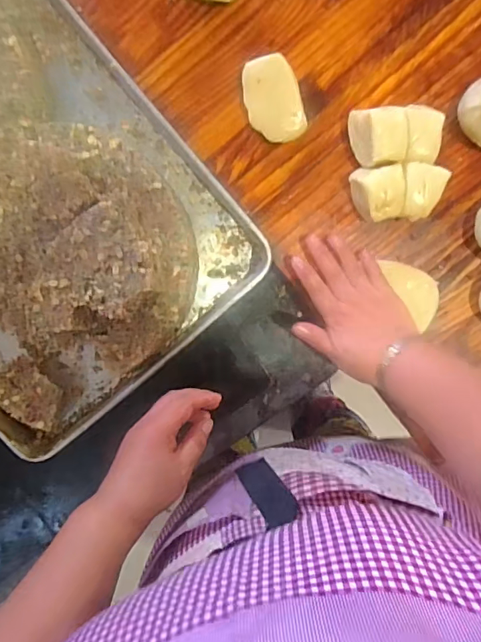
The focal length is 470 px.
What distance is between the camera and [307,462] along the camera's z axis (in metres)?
0.49

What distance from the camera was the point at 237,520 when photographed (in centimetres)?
39.5

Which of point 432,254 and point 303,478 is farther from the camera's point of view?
point 432,254

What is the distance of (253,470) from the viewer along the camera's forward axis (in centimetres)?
45.5

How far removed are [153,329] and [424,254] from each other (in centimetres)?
32.4

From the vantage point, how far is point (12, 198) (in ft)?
1.79

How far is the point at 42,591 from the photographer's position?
36.9 cm

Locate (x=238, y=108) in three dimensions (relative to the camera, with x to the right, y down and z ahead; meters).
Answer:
(-0.003, -0.242, 0.540)

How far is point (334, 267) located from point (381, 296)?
60mm

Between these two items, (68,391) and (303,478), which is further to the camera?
(68,391)

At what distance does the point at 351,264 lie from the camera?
1.723 ft

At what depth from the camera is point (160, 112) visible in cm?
53.9

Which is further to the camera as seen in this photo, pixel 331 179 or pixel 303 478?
pixel 331 179

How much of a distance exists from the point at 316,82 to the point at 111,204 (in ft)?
0.88

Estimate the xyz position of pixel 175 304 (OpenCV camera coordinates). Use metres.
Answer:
(-0.074, -0.019, 0.536)

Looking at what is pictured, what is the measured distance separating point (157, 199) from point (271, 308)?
198mm

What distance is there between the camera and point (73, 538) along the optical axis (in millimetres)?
388

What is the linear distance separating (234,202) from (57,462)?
44.9 cm

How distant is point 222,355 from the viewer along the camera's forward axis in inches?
24.62

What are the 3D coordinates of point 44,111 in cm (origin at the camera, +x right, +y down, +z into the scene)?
(-23.2, -24.7, 55.9)

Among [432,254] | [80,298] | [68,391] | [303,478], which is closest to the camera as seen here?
[303,478]

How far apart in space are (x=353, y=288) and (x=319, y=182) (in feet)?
0.43

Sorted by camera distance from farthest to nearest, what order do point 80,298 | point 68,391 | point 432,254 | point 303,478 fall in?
point 68,391, point 432,254, point 80,298, point 303,478
